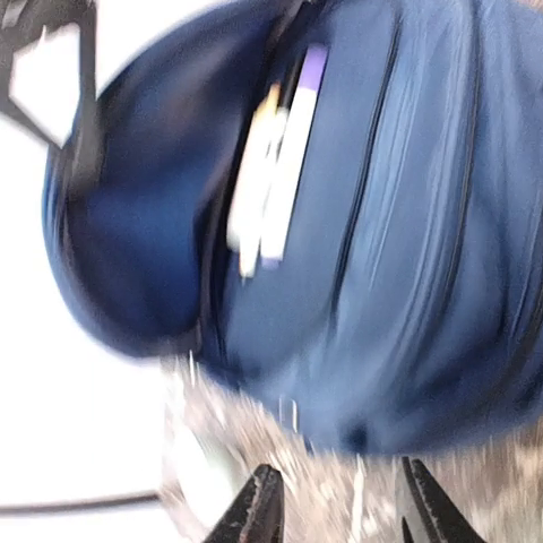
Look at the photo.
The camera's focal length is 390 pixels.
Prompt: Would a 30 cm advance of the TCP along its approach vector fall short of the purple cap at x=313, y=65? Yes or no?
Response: No.

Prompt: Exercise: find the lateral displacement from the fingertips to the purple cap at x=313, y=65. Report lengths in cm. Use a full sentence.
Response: In the left-right direction, the purple cap at x=313, y=65 is displaced from the claw by 1.3 cm left.

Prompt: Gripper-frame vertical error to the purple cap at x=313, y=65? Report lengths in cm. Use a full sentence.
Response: For the arm to point straight at the purple cap at x=313, y=65, its up/down shift in the gripper's frame is 11.4 cm up.

